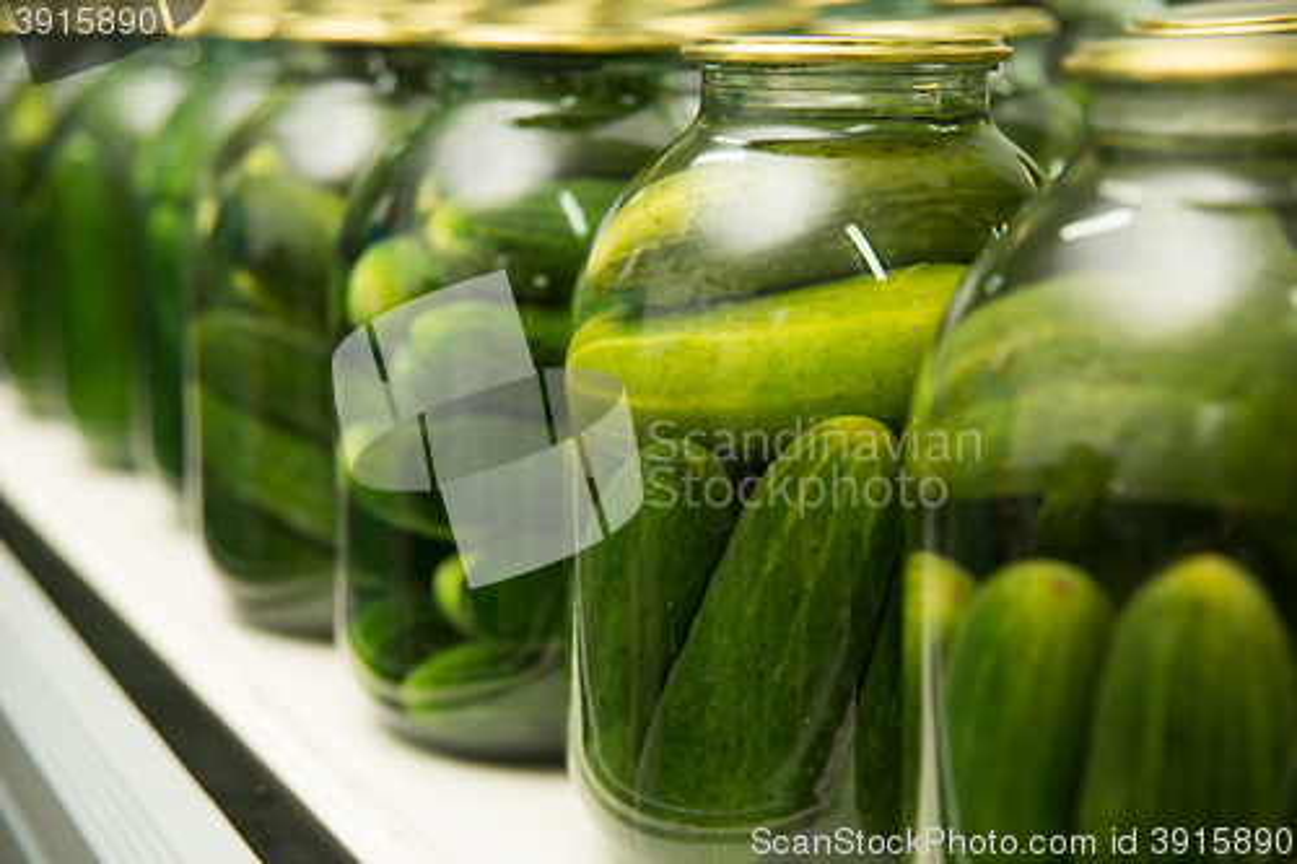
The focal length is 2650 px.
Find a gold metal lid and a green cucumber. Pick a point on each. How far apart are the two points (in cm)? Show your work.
Gold metal lid: pixel (849, 50), depth ≈ 70.7 cm
Green cucumber: pixel (805, 216), depth ≈ 71.6 cm
Offset in the image plane ≈ 4.5 cm
Depth offset = 71.6 − 70.7 = 0.9 cm
Distance = √(offset in the image plane² + depth offset²) = √(4.5² + 0.9²) = 4.6 cm
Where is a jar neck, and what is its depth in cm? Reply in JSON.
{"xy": [846, 92], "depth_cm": 72.8}
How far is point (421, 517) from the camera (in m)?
0.92
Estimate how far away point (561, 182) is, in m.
0.87
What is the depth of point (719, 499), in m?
0.73
